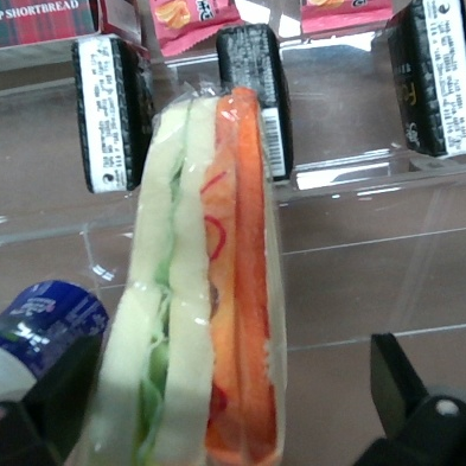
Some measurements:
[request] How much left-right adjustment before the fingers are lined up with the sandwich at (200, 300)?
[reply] left 1.2cm
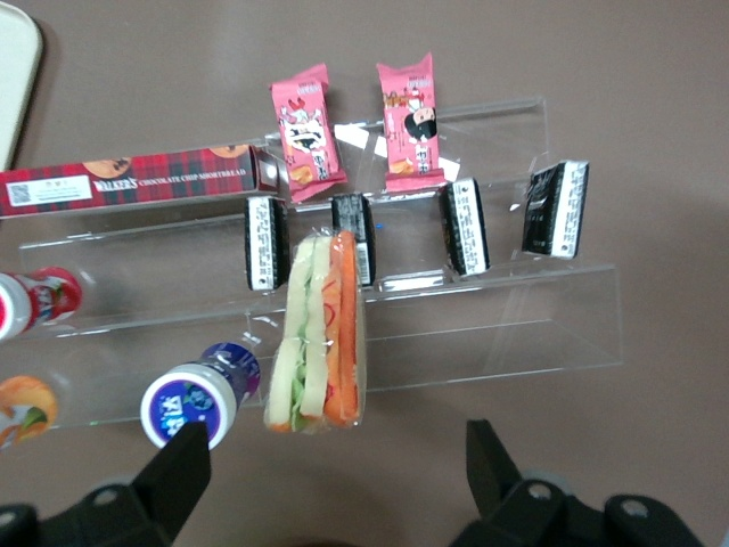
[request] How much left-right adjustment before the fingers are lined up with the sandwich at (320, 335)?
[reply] left 2.2cm
